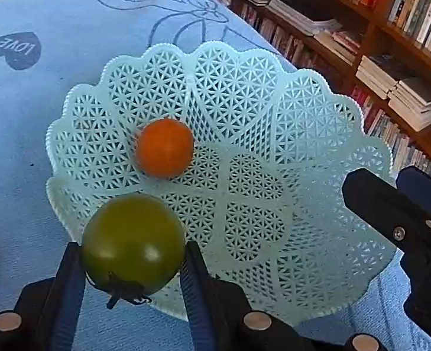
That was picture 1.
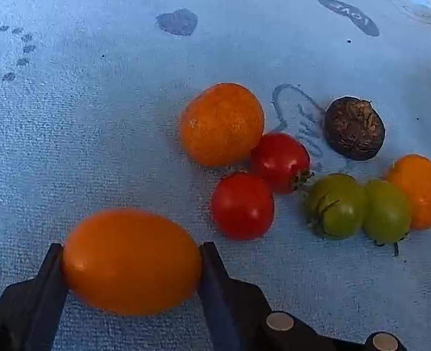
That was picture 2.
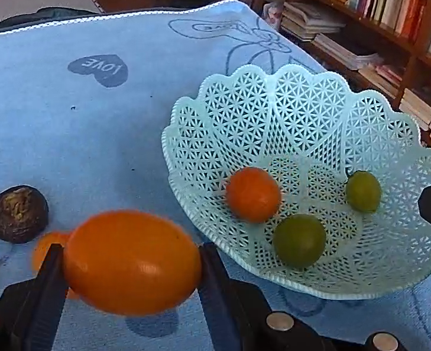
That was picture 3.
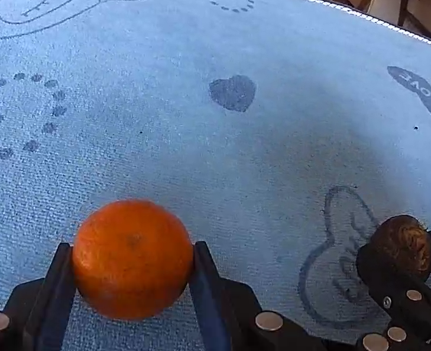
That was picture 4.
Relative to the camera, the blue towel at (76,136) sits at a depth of 173 millimetres.
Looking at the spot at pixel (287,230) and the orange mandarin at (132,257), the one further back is the spot at pixel (287,230).
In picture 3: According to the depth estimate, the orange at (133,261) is 100 millimetres from the camera.
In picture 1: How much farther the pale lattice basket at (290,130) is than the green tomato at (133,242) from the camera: 175 millimetres.
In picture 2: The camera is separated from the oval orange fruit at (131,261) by 100 millimetres.
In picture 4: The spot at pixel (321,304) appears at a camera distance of 154 millimetres.
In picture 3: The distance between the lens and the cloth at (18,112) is 297 millimetres.
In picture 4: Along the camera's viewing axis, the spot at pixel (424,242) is 162 millimetres out.
